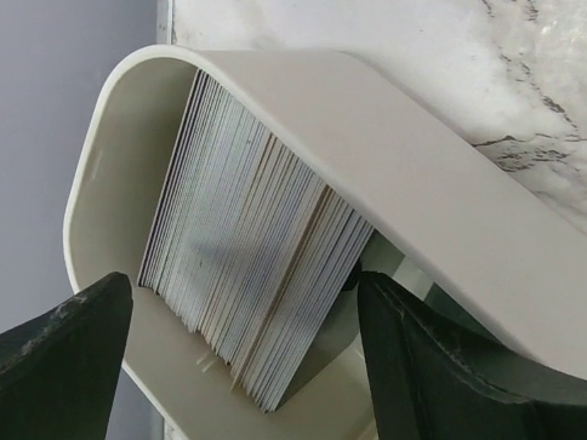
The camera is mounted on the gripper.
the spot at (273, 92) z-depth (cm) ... 12.5
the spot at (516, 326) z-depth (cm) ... 10.3
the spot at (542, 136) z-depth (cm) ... 15.4
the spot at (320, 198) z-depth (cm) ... 13.8
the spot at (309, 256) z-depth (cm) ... 14.6
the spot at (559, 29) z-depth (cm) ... 14.5
